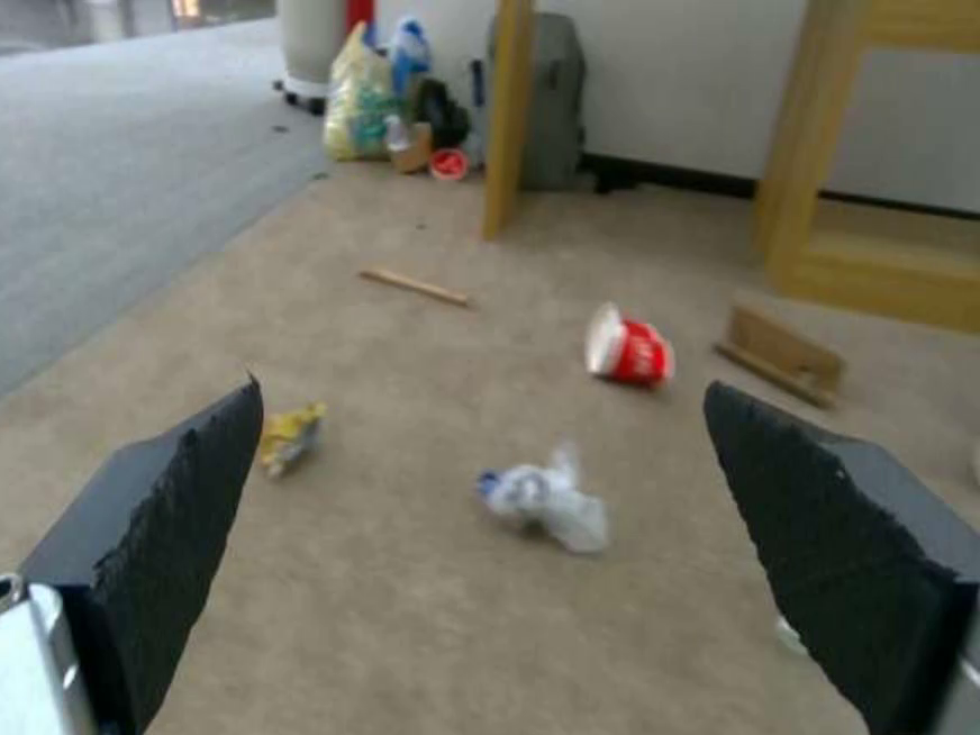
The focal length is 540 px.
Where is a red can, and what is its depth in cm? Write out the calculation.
Position in the image: (626, 350)
Endpoints: (586, 335), (673, 357)
Span in pixels = √((673 - 586)² + (357 - 335)²) = 90 px
Physical span ≈ 14.4 cm
Depth = focal length · physical span / span in pixels = 540 · 14.4 / 90 = 86.4 cm
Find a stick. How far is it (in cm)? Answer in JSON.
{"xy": [457, 299], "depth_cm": 107.7}
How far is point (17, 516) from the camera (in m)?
0.65
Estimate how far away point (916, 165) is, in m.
1.50
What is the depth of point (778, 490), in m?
0.10
